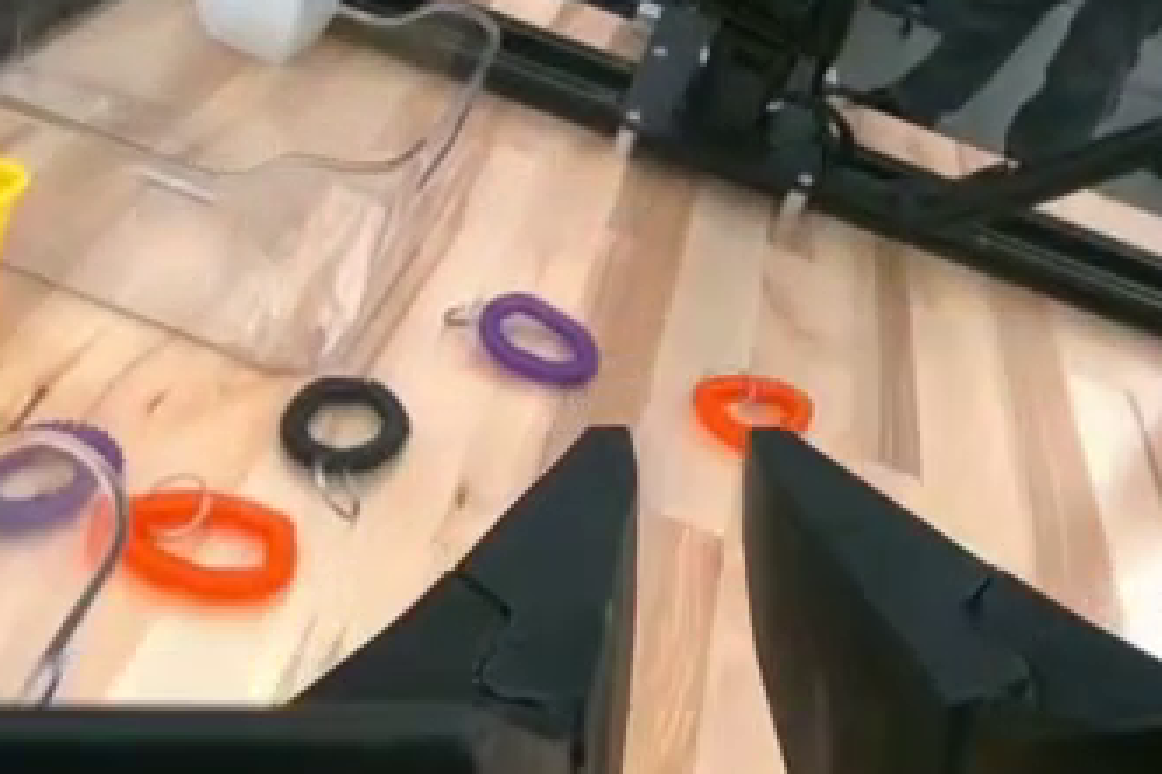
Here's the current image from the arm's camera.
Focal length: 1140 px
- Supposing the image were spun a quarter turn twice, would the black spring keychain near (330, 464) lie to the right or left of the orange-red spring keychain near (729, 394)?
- right
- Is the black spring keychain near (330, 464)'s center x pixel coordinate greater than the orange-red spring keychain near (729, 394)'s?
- no
